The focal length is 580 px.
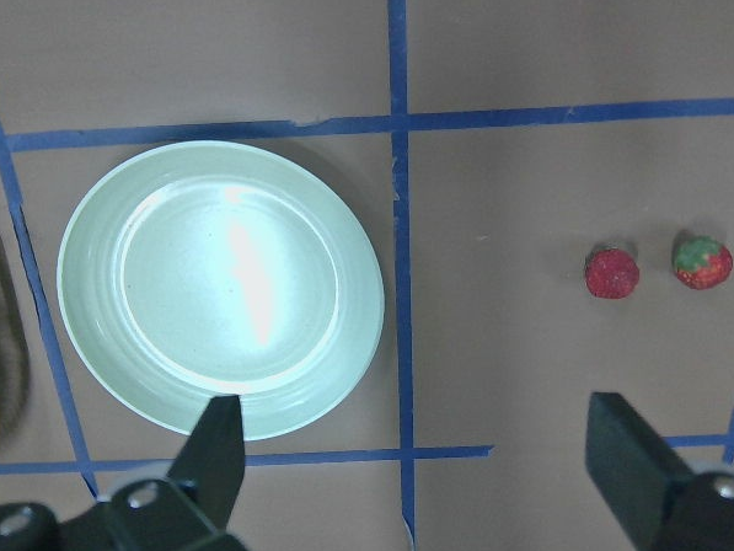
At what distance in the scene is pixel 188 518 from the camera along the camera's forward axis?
9.4cm

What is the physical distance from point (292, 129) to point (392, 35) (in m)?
0.08

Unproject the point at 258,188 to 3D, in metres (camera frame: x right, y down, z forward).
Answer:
(-0.064, -0.051, 0.340)

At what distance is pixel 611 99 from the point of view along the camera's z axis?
32.9 centimetres

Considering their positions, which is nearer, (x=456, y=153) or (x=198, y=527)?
(x=198, y=527)

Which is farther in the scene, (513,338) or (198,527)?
(513,338)

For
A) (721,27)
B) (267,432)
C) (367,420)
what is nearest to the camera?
(721,27)

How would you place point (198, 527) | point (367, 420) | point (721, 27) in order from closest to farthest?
point (198, 527) < point (721, 27) < point (367, 420)

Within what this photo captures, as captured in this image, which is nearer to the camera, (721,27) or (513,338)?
(721,27)

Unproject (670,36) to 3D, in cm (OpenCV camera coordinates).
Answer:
(16.9, -13.4, 31.7)

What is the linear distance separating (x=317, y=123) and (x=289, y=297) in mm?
110

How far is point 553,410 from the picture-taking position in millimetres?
407

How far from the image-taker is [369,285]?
353 mm

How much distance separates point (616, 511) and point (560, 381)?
28.3cm

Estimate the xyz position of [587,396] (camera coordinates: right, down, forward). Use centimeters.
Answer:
(15.5, 8.5, 40.3)

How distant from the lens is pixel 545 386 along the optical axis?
40.0cm

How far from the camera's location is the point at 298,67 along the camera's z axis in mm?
323

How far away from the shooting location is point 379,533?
44.9cm

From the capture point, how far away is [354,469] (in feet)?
1.40

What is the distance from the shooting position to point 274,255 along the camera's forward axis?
0.36m

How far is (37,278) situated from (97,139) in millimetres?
103

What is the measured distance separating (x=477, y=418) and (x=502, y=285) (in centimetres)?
10.3
